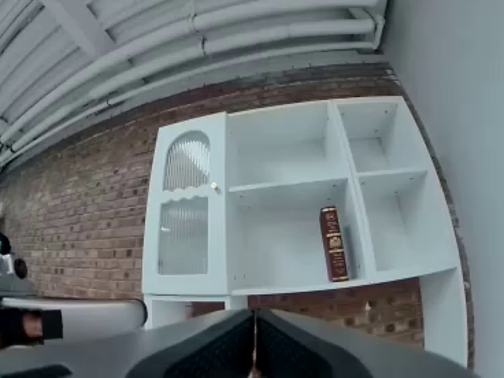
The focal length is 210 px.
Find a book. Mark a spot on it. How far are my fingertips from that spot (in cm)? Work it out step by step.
Where the fingertips would meet: pixel (249, 307), depth ≈ 10.7 cm
Book: pixel (333, 243), depth ≈ 57.8 cm
Ahead = object depth - fingertip depth = 57.8 - 10.7 = 47.1 cm
Right of the fingertips ≈ 21.4 cm
Down from the fingertips ≈ 4.1 cm
Total distance = sqrt(ahead^2 + right^2 + down^2) = sqrt(47.1^2 + 21.4^2 + 4.1^2) = 51.9 cm
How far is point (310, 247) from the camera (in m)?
0.80
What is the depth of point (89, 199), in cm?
118.4
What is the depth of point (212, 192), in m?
0.65
